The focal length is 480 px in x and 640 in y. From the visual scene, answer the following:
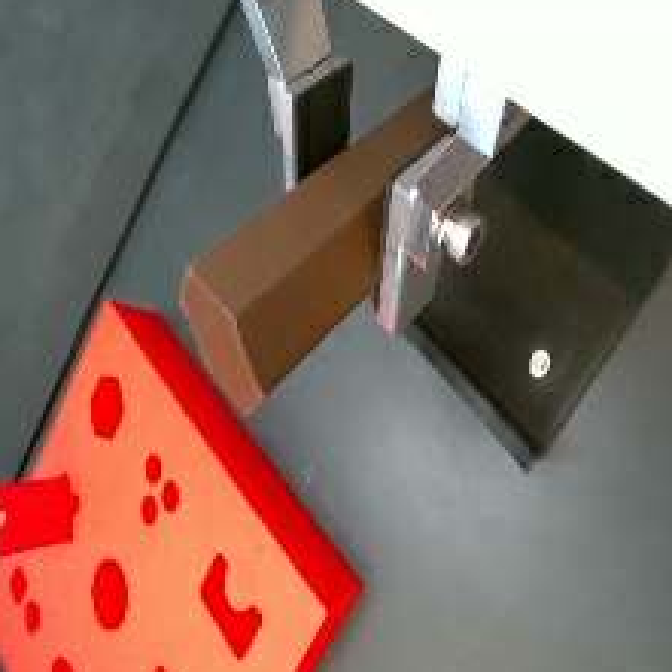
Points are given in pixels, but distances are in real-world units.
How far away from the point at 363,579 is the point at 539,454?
0.398 feet

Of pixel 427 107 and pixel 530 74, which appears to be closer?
pixel 530 74

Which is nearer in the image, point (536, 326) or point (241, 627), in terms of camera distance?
point (536, 326)

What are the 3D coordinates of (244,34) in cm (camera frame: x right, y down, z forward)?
(-7.1, -17.5, 37.1)

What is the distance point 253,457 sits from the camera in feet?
1.04

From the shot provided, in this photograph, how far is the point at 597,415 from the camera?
244 millimetres

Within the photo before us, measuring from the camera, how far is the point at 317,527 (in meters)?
0.30

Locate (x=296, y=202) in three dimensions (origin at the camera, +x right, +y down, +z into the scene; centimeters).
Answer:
(-1.0, -2.7, 12.6)

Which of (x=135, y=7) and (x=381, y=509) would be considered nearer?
(x=381, y=509)

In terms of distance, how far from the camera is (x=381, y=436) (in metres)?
0.29

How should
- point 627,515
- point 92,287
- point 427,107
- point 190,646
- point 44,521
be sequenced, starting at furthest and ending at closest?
point 92,287
point 44,521
point 190,646
point 627,515
point 427,107

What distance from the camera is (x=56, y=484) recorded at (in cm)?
33.1

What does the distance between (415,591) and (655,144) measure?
24.8 cm

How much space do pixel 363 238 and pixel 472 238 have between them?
3.0 cm

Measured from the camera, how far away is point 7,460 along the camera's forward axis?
1.425 feet

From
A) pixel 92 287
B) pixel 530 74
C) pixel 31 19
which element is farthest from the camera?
pixel 92 287

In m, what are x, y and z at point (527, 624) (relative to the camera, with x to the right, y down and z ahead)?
(0.101, 0.114, 0.249)

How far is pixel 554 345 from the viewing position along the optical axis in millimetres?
250

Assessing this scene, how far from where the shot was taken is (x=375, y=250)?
132 mm

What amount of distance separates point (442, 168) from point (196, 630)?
0.26 meters

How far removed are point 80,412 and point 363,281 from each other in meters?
0.29

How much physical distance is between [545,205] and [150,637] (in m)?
0.30

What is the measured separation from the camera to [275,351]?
115mm
